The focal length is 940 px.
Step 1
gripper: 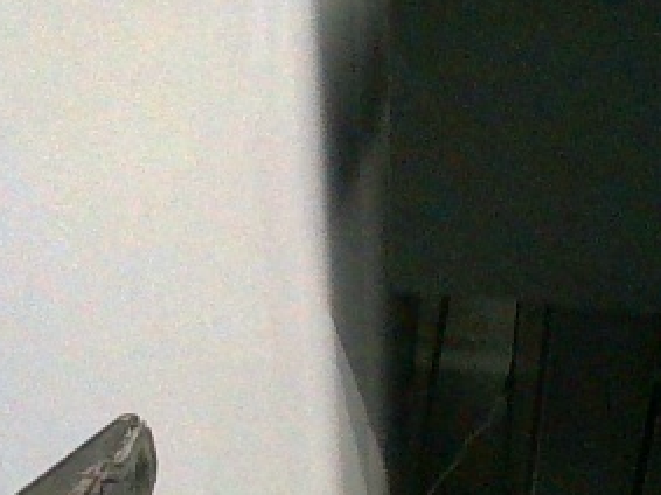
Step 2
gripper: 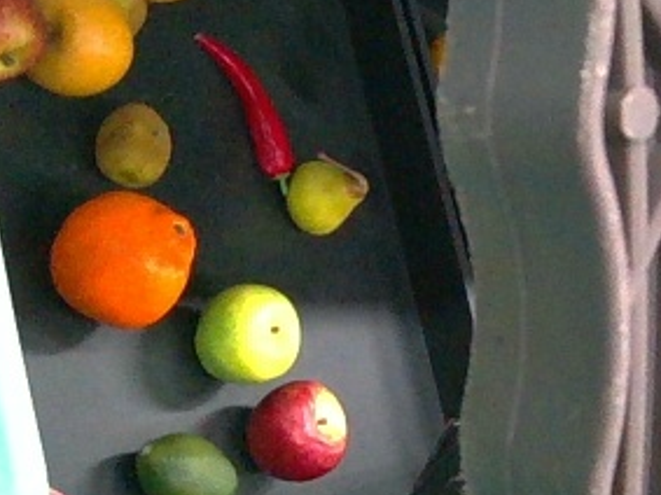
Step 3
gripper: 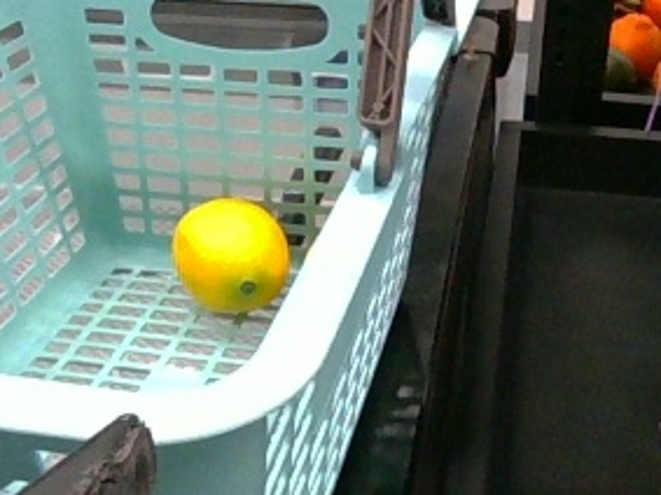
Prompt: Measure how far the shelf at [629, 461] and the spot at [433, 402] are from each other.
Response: approximately 21.7 cm

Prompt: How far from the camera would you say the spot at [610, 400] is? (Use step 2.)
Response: approximately 6.1 cm

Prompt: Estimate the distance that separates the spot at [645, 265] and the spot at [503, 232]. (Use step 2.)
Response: approximately 1.0 cm

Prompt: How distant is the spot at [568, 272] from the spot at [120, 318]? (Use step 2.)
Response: approximately 60.1 cm

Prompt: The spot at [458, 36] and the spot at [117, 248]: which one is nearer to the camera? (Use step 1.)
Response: the spot at [458, 36]

